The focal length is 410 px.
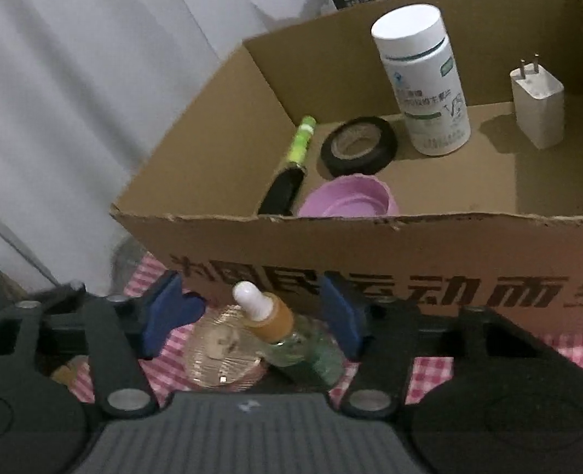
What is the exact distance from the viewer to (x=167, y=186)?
29.9 centimetres

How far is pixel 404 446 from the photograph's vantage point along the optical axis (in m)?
0.052

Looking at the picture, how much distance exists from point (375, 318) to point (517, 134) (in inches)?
10.93

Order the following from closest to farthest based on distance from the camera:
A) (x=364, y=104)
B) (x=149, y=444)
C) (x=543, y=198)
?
(x=149, y=444) → (x=543, y=198) → (x=364, y=104)

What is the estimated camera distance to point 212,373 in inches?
9.22

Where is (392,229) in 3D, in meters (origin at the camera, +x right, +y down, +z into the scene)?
(0.041, -0.003, 0.160)

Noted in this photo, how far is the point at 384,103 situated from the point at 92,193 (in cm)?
107.2

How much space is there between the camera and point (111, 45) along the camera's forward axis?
3.680 ft

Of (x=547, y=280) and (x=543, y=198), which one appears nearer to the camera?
(x=547, y=280)

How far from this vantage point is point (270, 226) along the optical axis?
188 millimetres

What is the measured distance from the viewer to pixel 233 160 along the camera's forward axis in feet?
1.171

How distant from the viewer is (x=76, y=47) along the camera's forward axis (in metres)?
1.030

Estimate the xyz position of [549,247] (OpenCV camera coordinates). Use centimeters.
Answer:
(10.2, 0.7, 13.4)

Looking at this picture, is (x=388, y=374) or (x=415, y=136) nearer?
(x=388, y=374)

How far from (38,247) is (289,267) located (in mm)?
1093

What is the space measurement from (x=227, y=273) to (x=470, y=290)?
0.147 meters

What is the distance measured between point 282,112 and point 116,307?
355 mm

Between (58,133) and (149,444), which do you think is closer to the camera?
(149,444)

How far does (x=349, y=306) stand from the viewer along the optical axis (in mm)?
98

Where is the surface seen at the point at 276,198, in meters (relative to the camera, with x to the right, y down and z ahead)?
(-0.013, -0.035, 0.362)

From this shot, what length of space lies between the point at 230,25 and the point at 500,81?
52.75 inches

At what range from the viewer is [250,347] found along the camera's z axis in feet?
0.756

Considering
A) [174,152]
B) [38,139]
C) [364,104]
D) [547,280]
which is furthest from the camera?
[38,139]
